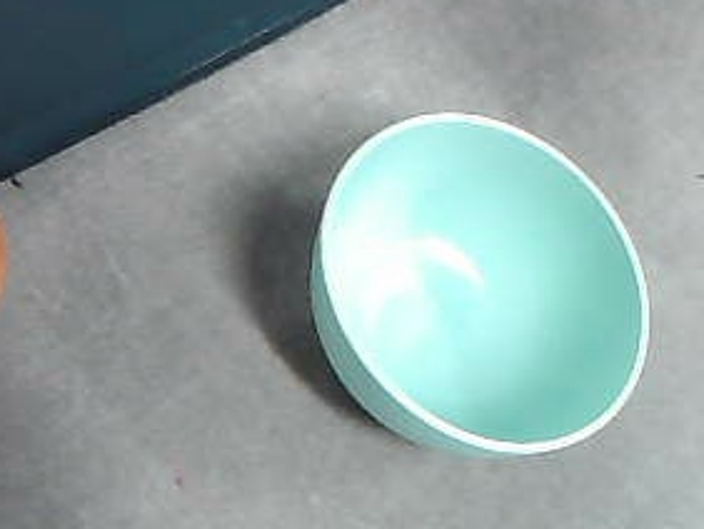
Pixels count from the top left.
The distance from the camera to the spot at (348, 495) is 379 mm.
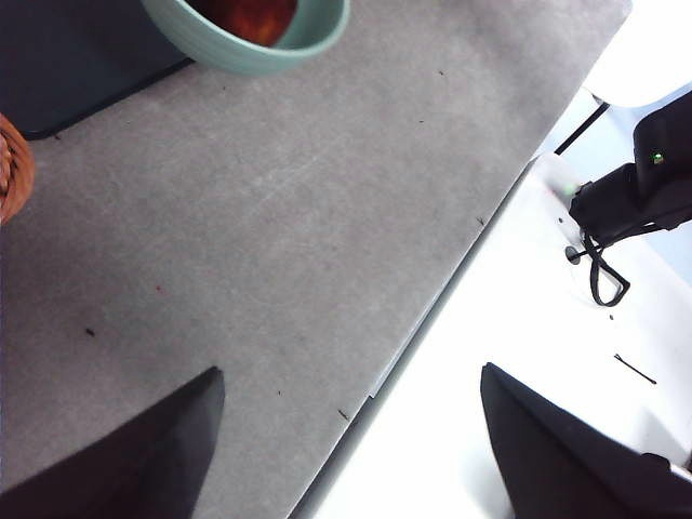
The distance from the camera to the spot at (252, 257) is 330 mm.
